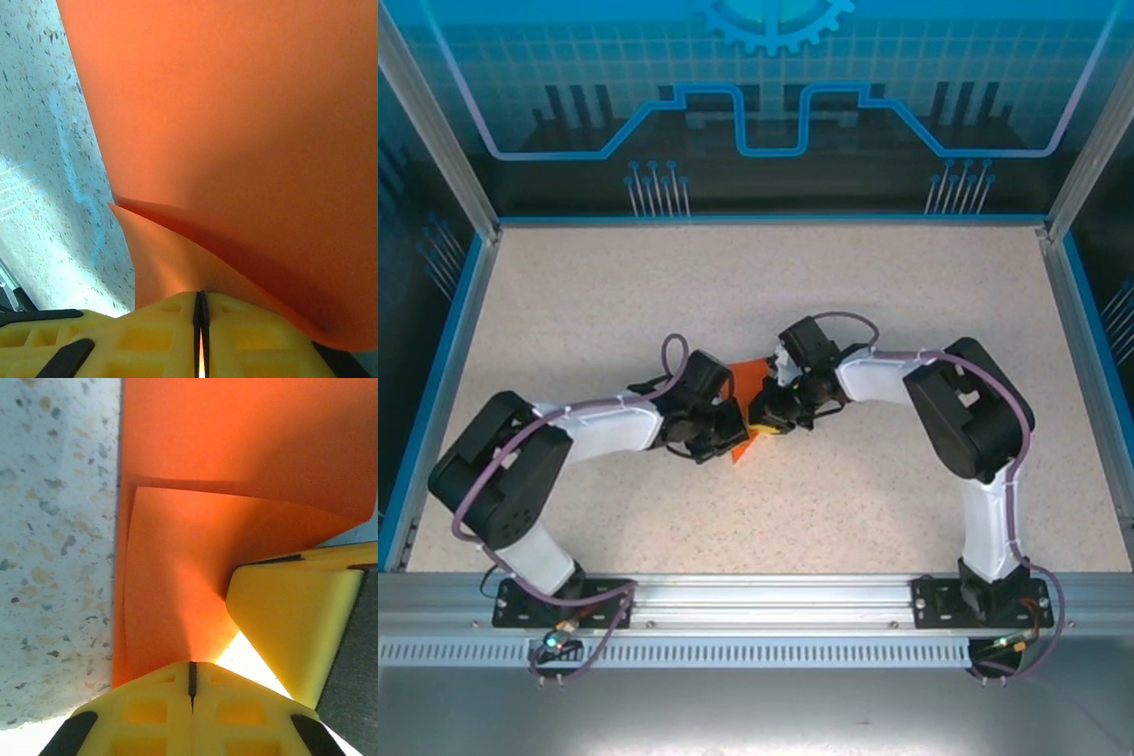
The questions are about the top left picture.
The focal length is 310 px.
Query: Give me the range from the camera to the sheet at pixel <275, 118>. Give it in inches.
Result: roughly 2.1 in
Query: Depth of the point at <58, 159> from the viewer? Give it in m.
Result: roughly 0.139 m
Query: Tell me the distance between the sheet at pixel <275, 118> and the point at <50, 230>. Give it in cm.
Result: roughly 18.1 cm
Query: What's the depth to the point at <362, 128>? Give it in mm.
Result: roughly 44 mm
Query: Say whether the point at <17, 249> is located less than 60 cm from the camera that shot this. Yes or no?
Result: yes
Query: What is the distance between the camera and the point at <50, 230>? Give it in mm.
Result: roughly 198 mm
